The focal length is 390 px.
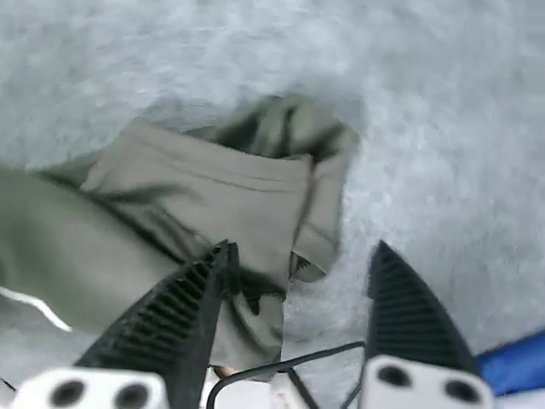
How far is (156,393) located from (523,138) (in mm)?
218

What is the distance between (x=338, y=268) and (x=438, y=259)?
6.1 cm

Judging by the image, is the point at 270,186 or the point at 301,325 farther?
the point at 301,325

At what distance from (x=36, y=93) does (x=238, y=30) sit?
0.116 m

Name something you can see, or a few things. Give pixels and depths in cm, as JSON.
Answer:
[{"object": "shirt", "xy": [212, 204], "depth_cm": 21.5}]

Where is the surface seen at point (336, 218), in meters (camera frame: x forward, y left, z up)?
(0.233, -0.042, -0.011)

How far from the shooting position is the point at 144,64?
0.662ft

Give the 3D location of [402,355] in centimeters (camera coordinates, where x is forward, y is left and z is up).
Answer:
(8.2, -2.9, -3.3)

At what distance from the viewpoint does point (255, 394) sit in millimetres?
273

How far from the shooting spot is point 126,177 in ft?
0.691

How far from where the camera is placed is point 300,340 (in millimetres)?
273

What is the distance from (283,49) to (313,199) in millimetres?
84

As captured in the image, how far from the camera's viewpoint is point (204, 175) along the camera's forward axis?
20.7 cm

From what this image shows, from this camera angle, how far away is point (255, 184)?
8.15 inches

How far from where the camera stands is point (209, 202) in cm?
21.4

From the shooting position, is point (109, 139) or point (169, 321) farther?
point (109, 139)

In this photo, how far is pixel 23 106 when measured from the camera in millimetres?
214

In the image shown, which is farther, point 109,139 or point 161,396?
point 109,139
